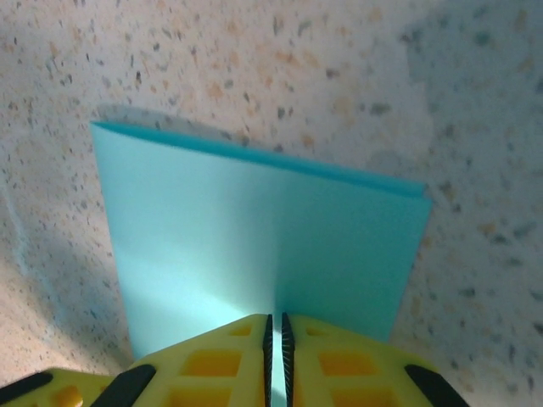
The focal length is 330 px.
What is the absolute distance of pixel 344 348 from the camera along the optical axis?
0.069 metres

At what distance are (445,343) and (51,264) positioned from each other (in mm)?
165

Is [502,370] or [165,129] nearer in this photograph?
[502,370]

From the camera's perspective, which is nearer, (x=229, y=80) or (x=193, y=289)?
(x=229, y=80)

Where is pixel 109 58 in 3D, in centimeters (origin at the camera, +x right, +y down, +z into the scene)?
(-4.6, -4.2, 9.2)

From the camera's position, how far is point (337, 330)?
77mm

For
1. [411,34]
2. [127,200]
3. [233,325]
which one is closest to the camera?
[411,34]

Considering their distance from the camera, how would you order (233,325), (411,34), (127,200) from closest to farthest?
(411,34) → (233,325) → (127,200)

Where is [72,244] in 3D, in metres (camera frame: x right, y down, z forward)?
(-0.084, 0.016, 0.139)

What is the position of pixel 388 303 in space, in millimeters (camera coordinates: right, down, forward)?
(27, 23, 77)

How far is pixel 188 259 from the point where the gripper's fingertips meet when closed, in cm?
3.5

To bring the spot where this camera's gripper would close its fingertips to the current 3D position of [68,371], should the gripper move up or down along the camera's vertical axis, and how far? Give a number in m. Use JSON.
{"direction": "down", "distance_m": 0.034}

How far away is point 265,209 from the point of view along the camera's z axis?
83 millimetres

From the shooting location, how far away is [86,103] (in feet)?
0.340

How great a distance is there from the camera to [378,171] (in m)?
0.068

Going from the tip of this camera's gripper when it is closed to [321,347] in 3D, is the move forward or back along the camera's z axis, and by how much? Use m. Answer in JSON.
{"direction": "back", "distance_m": 0.024}

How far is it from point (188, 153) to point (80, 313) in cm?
11.9

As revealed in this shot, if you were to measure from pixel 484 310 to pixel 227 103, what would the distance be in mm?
72

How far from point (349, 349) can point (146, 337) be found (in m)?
0.098

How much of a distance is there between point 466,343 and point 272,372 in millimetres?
58

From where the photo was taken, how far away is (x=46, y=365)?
8.19 inches

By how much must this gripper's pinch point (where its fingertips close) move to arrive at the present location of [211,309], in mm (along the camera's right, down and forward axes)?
(-21, -1, 15)

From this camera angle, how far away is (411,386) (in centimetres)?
5.5

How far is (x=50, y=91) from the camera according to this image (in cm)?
11.0

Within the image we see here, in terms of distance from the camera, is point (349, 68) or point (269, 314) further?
point (269, 314)

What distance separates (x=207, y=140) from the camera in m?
0.086

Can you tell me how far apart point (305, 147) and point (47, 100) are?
0.315 ft
